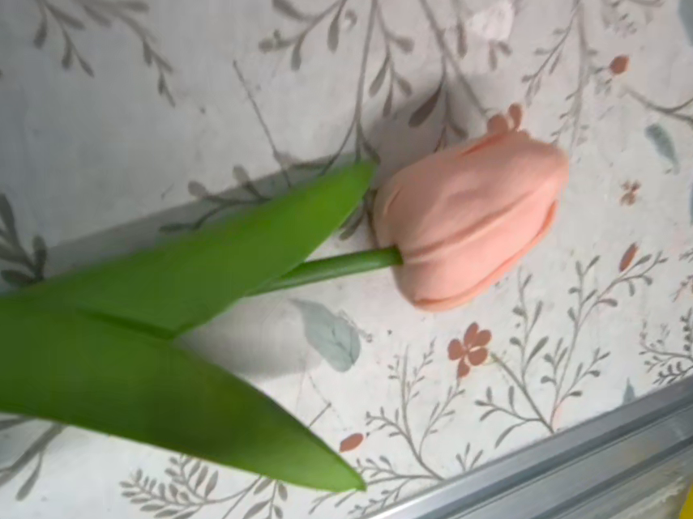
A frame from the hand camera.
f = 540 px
[request] Is the spot at (332, 82) out past 9 inches from the camera? True or false?
[reply] False.
[request] Is the spot at (392, 44) out past 3.2 inches from the camera? True or false?
[reply] True.
[request] Is the spot at (141, 489) out past 3.3 inches from the camera? True or false?
[reply] True.
[request] Is the spot at (304, 467) out past 10 inches from the camera? True or false?
[reply] False.
[request] Is the spot at (147, 89) out past 9 inches from the camera? True or false?
[reply] False.
